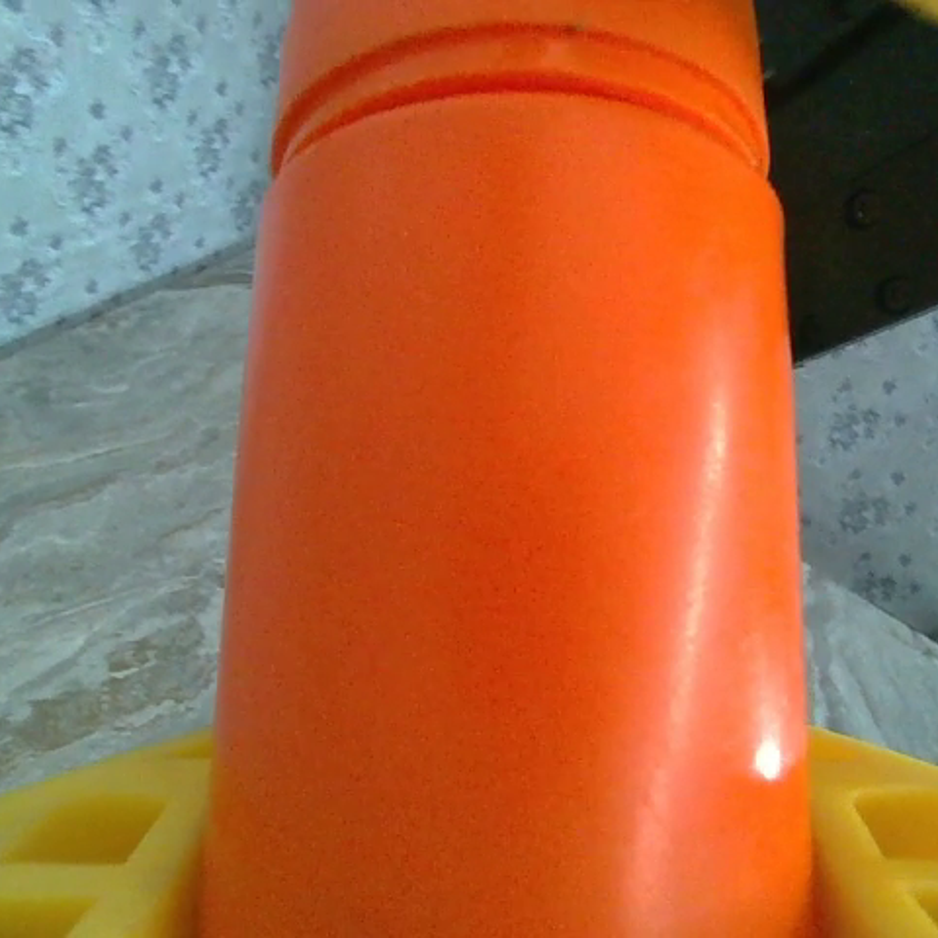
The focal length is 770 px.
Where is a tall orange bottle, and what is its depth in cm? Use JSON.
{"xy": [503, 489], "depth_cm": 5.3}
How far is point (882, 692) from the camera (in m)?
0.583
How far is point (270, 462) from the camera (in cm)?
6.1
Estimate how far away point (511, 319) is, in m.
0.055
